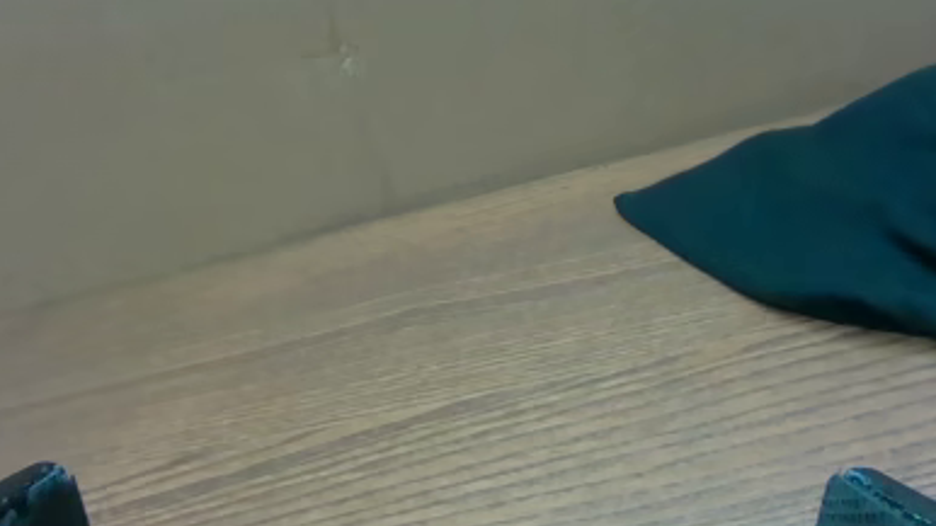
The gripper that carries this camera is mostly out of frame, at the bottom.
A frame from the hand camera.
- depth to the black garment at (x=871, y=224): 16.9 inches
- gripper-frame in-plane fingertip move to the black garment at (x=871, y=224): Right 9.0 inches / down 4.3 inches
